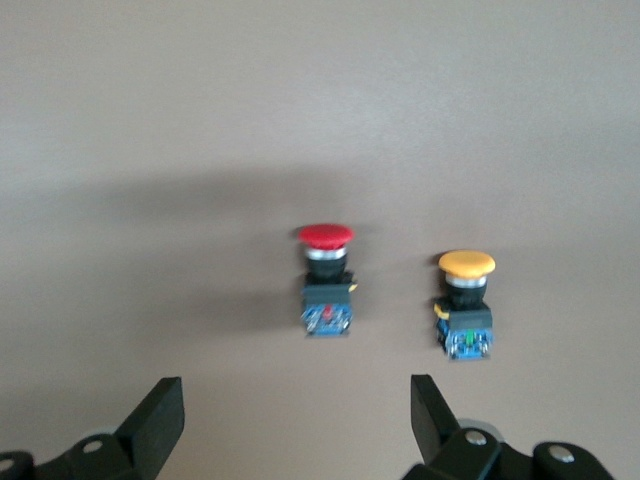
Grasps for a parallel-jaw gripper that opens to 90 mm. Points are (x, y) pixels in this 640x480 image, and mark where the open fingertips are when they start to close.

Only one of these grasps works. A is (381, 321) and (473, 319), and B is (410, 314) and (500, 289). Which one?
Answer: B

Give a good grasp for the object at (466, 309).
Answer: [[418, 305], [492, 297]]

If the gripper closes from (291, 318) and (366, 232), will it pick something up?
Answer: Yes

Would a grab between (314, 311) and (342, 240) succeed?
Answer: No

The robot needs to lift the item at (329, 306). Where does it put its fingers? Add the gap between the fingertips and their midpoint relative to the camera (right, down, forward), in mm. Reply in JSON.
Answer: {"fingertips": [[288, 278], [367, 274]], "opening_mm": 59, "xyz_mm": [4, 26, 289]}

